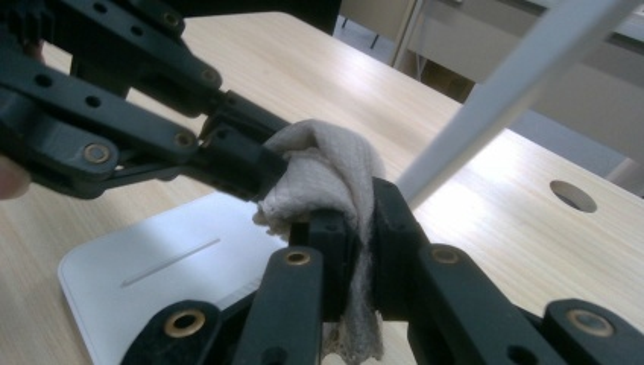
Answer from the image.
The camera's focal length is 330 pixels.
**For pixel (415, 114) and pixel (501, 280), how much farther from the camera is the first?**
17.3 cm.

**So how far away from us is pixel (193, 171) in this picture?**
10.6 cm.

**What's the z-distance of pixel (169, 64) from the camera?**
10.5 cm.

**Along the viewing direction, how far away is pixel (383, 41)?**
263.0 cm.

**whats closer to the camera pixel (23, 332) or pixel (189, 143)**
Pixel (189, 143).

